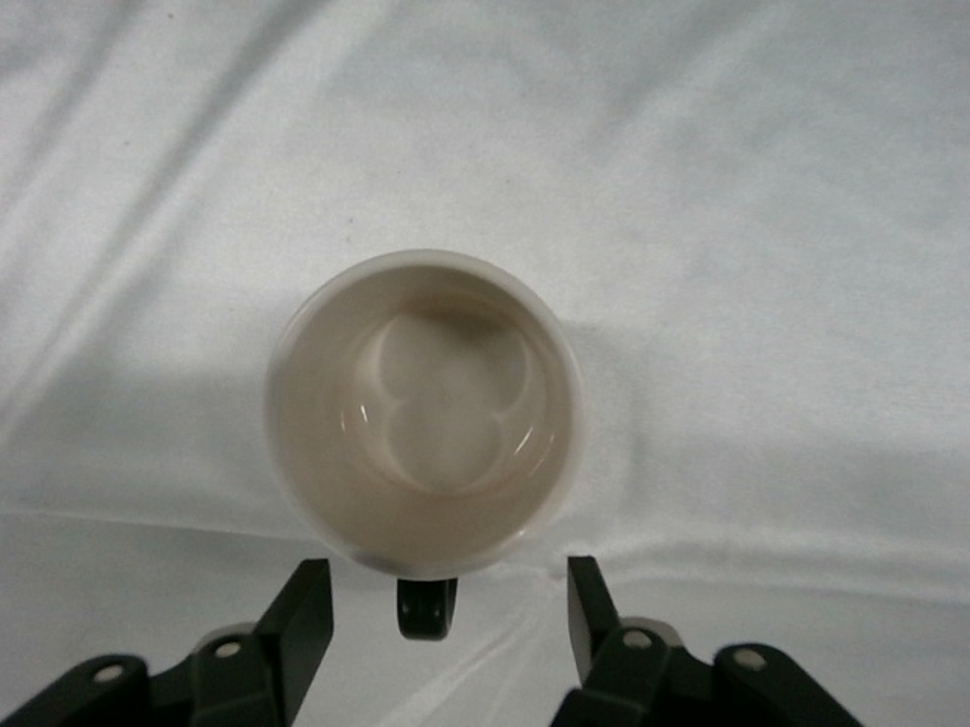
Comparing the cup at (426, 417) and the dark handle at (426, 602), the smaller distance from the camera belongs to the dark handle.
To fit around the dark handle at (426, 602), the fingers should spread 1.8 centimetres.
